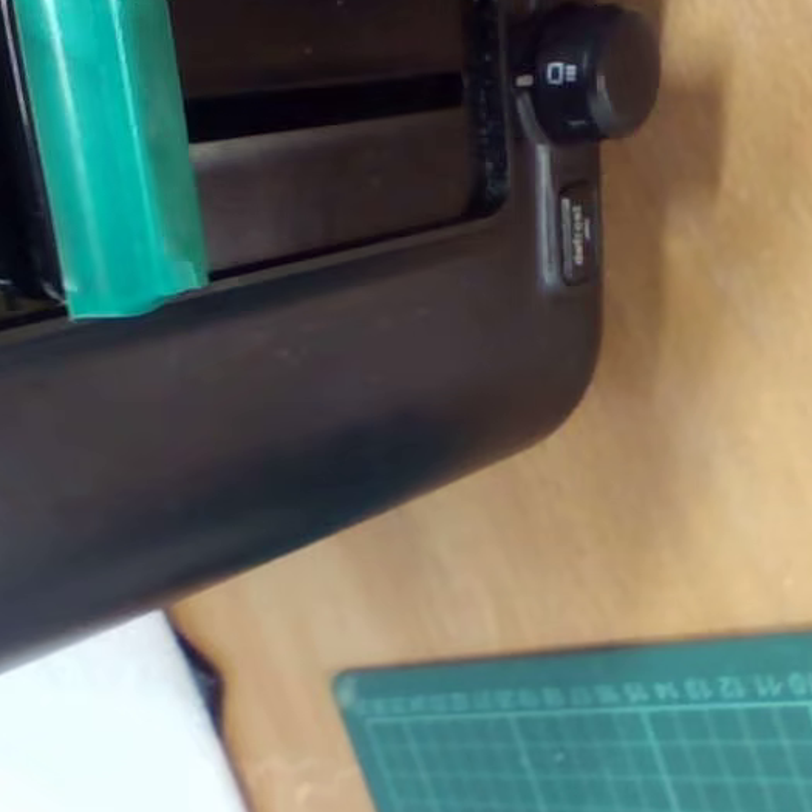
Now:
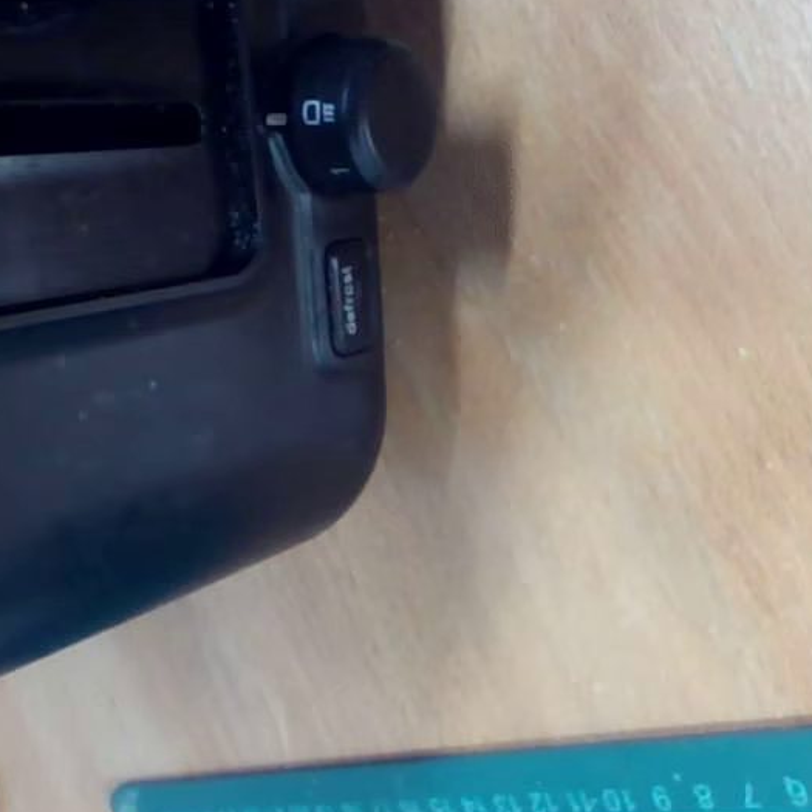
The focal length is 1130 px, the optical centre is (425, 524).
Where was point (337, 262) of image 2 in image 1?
[569, 202]
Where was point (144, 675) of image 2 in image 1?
[364, 577]
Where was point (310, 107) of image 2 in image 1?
[554, 69]
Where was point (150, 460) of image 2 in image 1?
[417, 374]
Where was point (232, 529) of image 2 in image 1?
[475, 435]
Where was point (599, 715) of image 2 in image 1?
[788, 608]
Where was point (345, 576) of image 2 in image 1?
[552, 484]
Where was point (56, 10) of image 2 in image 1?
[360, 1]
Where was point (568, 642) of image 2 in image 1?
[761, 542]
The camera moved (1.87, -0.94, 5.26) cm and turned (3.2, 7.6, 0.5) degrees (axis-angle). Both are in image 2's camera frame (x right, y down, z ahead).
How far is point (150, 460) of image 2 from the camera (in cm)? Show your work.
Match in image 1: (417, 374)
Lens distortion: small
Without the rotation = (417, 374) rotated by (-3.2, -7.6, -0.5) degrees = (265, 437)
Parallax in x = 265 − 150 = 115 px
Pixels from centre = 265 − 425 = -160 px
Depth = (focal length × move right − pixels from centre × move ahead) / parallax = (1130 × 1.87 − (-160) × 5.26) / 115 = (2113.1 − (-841.6)) / 115 = 2954.7 / 115 = 25.7 cm
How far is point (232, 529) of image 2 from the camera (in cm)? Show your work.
Match in image 1: (475, 435)
Lens distortion: small
Without the rotation = (475, 435) rotated by (-3.2, -7.6, -0.5) degrees = (324, 498)
Parallax in x = 324 − 232 = 92 px
Pixels from centre = 324 − 425 = -101 px
Depth = (focal length × move right − pixels from centre × move ahead) / parallax = (1130 × 1.87 − (-101) × 5.26) / 92 = (2113.1 − (-531.26)) / 92 = 2644.36 / 92 = 28.7 cm
